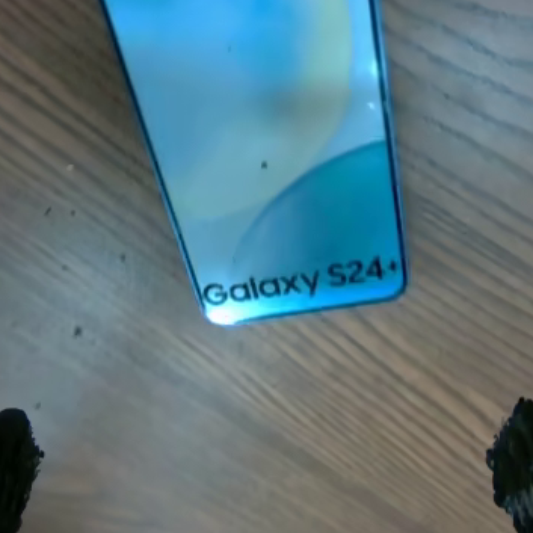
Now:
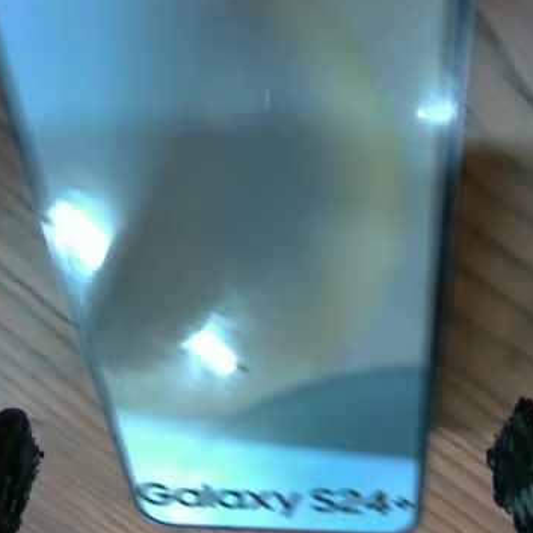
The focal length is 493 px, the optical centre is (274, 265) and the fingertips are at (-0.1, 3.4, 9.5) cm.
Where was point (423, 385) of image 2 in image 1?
[388, 153]
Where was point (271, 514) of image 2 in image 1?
[299, 296]
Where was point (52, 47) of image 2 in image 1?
out of view
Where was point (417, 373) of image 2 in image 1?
[383, 146]
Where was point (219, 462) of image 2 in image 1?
[257, 256]
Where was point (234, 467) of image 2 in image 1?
[268, 257]
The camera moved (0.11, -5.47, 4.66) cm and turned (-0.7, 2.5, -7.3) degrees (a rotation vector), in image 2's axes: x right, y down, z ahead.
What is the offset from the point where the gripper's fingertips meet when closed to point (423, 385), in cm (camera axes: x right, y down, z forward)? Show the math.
In image 1: (388, 153)
Lens distortion: small
Without the rotation = (388, 153) rotated by (0.7, -2.5, 7.3) degrees = (379, 162)
Disparity in y = 162 - 385 = -223 px
Pixels from centre = 162 - 265 = -103 px
Depth = (focal length * move down - pixels from centre * move ahead) / disparity = (493 * (-5.47) - (-103) * 4.66) / (-223) = (-2696.71 - (-479.98)) / (-223) = -2216.73 / (-223) = 9.9 cm
Right of the camera = (x - centre x) * depth / focal length = (423 - 274) * 9.9 / 493 = 3.0 cm
Down from the camera = (y - centre y) * depth / focal length = (385 - 265) * 9.9 / 493 = 2.4 cm
From the fingertips = (right, down, depth) - fingertips = (3.0, 2.4, 9.9) - (-0.1, 3.4, 9.5) = (3.1, -1.0, 0.4) cm
Is that point where the fingertips would close? maybe
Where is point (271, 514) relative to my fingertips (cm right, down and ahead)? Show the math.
In image 1: (299, 296)
Lens distortion: small
Without the rotation = (299, 296) rotated by (0.7, -2.5, 7.3) degrees = (274, 291)
Disparity in y = 291 - 514 = -223 px
Pixels from centre = 291 - 265 = 26 px
Depth = (focal length * move down - pixels from centre * move ahead) / disparity = (493 * (-5.47) - 26 * 4.66) / (-223) = (-2696.71 - 121.16) / (-223) = -2817.87 / (-223) = 12.6 cm
Right of the camera = (x - centre x) * depth / focal length = (271 - 274) * 12.6 / 493 = -0.1 cm
Down from the camera = (y - centre y) * depth / focal length = (514 - 265) * 12.6 / 493 = 6.4 cm
From the fingertips = (right, down, depth) - fingertips = (-0.1, 6.4, 12.6) - (-0.1, 3.4, 9.5) = (0.0, 3.0, 3.1) cm
Is that point where the fingertips would close? no
